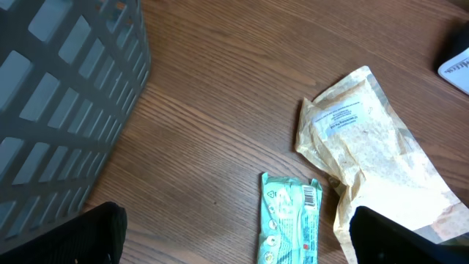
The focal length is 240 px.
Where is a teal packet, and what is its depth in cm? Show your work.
Location: (290, 202)
Opposite edges: (261, 218), (318, 221)
Size in the image = √((318 - 261)² + (221 - 218)²) = 57 px
True size ≈ 6.9 cm
Distance from the camera = focal length × true size / size in the image = 240 × 6.9 / 57 = 29.1 cm
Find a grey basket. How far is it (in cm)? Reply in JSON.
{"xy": [75, 52], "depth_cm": 14.0}
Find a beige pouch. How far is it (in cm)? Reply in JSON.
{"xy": [355, 140], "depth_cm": 29.0}
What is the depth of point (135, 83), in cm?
27.3
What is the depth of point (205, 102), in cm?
32.9
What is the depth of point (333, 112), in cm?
30.2
